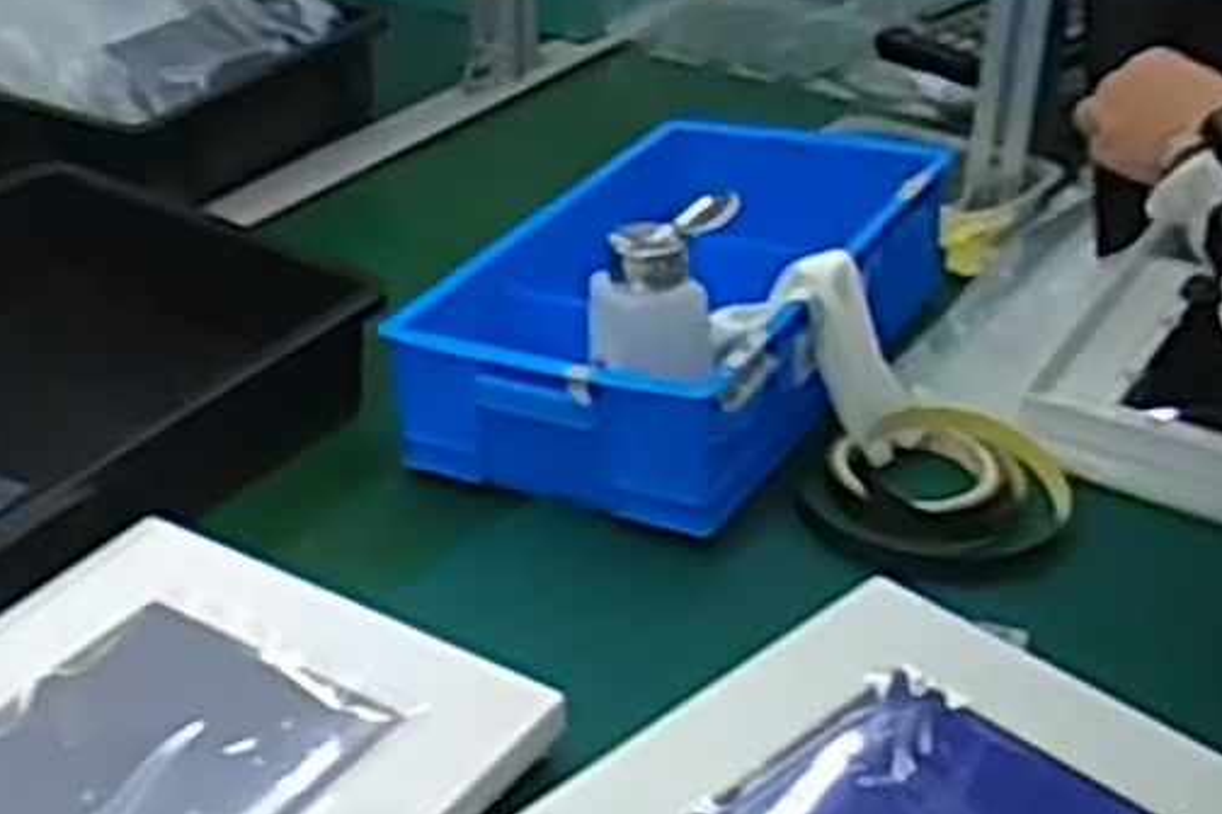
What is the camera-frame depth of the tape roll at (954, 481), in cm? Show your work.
Edges: (816, 467), (1073, 516)
Physical size parallel to the image plane ≈ 13.6 cm
Apparent size = √((1073 - 816)² + (516 - 467)²) = 262 px
Focal length ≈ 1720 px
Distance from the camera = focal length × physical size / apparent size = 1720 × 13.6 / 262 = 89.3 cm
